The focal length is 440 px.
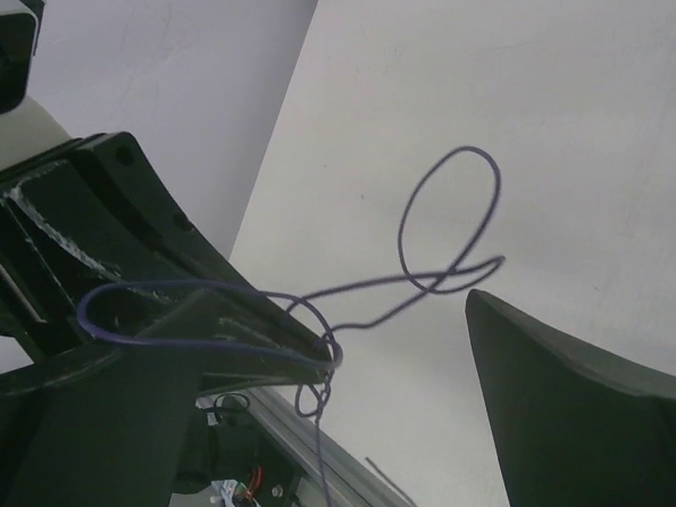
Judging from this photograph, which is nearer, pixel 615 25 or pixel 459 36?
pixel 615 25

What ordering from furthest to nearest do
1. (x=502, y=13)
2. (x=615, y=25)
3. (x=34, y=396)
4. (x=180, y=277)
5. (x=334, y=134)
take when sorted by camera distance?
1. (x=334, y=134)
2. (x=502, y=13)
3. (x=615, y=25)
4. (x=180, y=277)
5. (x=34, y=396)

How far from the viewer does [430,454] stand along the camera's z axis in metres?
0.388

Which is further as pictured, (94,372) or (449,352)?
(449,352)

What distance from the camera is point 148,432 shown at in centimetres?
10.1

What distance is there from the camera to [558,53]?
1.338 ft

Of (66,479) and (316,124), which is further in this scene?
(316,124)

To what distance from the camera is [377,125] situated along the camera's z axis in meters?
0.574

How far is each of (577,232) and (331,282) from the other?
28.8 cm

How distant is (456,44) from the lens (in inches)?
20.11

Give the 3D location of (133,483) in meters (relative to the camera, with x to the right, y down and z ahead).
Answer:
(-0.044, 0.049, 0.095)

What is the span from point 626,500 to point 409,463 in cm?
36.4

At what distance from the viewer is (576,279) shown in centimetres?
34.0

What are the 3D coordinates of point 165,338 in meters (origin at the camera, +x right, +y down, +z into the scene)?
(-0.042, 0.021, 0.110)

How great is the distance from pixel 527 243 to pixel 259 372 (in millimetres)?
289

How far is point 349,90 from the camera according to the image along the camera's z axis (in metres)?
0.645

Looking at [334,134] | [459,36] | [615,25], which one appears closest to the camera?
[615,25]

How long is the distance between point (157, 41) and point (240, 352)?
28.46 inches

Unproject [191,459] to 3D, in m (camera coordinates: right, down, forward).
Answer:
(-0.156, 0.220, 0.475)

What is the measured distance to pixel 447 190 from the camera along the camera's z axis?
1.504ft

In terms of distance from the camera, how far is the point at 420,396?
1.351 ft

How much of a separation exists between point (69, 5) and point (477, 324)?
2.515ft

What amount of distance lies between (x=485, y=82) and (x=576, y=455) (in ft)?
1.485
